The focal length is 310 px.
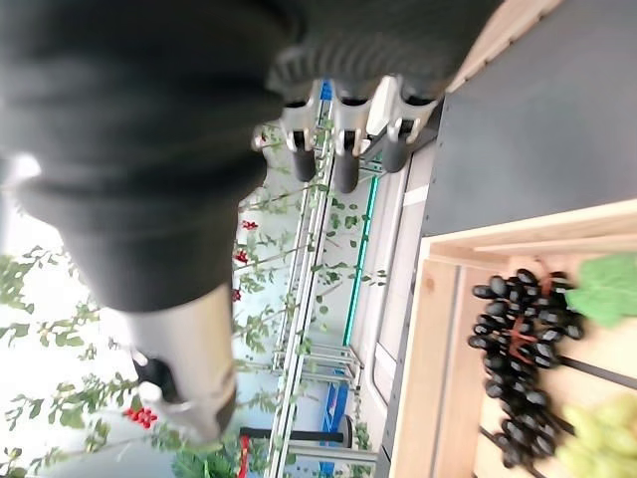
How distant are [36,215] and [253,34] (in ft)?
0.187

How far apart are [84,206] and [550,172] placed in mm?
493

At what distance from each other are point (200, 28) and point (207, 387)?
96 millimetres

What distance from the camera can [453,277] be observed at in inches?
15.90

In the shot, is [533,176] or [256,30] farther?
[533,176]

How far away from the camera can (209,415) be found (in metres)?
0.117

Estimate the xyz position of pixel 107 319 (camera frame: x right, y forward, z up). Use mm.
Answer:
(-53, 85, -18)

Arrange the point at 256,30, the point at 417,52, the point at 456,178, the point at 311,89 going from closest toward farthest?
the point at 256,30
the point at 417,52
the point at 311,89
the point at 456,178

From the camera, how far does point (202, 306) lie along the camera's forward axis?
0.085 metres

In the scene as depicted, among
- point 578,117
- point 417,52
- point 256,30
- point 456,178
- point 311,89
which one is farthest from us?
point 456,178

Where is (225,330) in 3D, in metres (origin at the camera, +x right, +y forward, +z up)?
(-0.025, 0.099, -0.024)

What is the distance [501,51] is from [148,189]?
2.327 feet

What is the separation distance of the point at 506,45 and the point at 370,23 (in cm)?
64.8

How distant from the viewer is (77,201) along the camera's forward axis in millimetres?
63

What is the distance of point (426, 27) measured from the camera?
0.080m

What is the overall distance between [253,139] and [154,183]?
0.088 feet

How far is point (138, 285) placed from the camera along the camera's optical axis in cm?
7.4

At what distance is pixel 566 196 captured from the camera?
365 mm

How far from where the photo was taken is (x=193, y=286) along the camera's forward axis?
8.0cm

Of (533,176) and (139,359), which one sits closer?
(139,359)

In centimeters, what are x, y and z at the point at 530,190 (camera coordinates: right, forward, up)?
(30.3, 42.4, 8.5)

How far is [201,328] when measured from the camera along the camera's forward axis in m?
0.089
